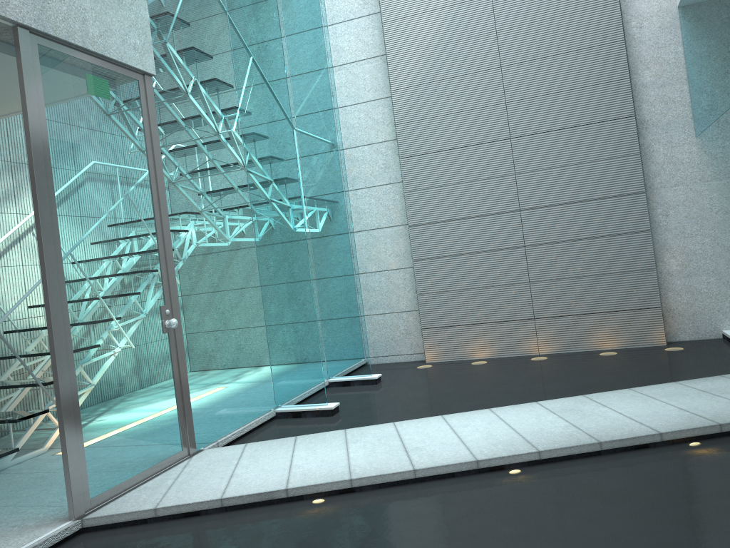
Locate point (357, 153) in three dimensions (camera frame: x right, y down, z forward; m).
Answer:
(-0.07, -0.95, 6.05)

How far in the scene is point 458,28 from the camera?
218 inches

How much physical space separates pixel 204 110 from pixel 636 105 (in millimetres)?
3541

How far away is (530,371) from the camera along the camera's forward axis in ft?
15.5

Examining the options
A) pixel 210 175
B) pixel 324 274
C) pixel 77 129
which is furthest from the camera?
pixel 324 274

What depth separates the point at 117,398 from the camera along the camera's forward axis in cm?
289

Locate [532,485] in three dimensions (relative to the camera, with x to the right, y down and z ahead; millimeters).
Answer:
(658, 914, 2477)

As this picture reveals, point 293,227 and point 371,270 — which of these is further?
point 371,270

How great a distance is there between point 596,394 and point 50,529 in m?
2.77

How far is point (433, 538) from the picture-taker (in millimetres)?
2123

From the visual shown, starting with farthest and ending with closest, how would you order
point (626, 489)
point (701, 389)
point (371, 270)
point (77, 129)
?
point (371, 270)
point (701, 389)
point (77, 129)
point (626, 489)

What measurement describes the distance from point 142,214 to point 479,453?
201 cm

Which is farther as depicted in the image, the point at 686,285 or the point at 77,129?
the point at 686,285

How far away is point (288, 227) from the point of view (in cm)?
422

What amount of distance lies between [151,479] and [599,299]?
12.3ft

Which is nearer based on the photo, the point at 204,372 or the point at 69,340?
the point at 69,340

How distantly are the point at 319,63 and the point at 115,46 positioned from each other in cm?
223

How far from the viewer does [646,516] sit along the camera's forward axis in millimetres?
2079

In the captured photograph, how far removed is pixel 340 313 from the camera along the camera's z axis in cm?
512

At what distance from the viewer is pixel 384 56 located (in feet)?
19.5

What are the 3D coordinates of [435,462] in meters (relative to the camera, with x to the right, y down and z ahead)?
(0.30, 0.90, 2.71)

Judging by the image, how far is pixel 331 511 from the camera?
2.47m

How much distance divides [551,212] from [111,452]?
3.88 meters
